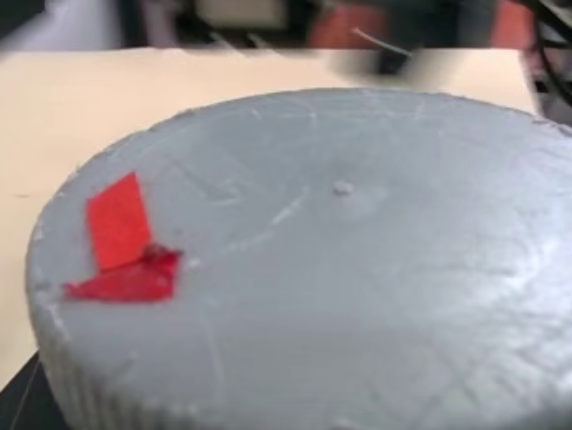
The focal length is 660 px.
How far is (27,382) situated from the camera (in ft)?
0.233

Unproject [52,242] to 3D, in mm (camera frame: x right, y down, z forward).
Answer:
(-22, 3, 60)

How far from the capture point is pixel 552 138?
65 mm

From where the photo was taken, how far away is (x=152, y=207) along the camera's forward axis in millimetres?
60

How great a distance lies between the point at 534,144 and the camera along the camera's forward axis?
0.211ft

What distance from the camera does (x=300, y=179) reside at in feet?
0.199

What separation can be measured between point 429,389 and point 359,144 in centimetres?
2.5

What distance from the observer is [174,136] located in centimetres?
6.8

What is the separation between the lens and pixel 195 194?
0.060 meters

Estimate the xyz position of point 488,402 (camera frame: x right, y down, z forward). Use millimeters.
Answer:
(15, 14, 48)

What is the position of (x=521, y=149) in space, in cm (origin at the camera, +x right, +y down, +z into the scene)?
(2.3, -0.6, 6.4)

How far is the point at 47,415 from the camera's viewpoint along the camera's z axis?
66mm

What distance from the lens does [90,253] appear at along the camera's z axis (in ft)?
0.189
